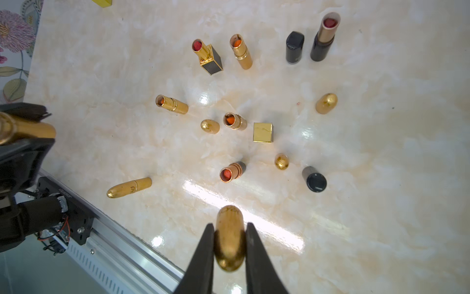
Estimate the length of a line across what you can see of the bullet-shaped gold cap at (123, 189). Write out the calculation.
True size ≈ 7.1 cm
Edge pixels: (107, 195), (151, 180)
Size in the image = √((151 − 107)² + (195 − 180)²) = 46 px
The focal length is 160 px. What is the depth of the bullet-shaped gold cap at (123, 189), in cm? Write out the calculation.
Depth = focal length × true size / size in the image = 160 × 7.1 / 46 = 24.7 cm
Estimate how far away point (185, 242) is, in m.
0.28
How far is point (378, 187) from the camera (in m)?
0.20
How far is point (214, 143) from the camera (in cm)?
26.6
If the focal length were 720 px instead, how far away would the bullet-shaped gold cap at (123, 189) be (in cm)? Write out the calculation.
Depth = focal length × true size / size in the image = 720 × 7.1 / 46 = 111.1 cm
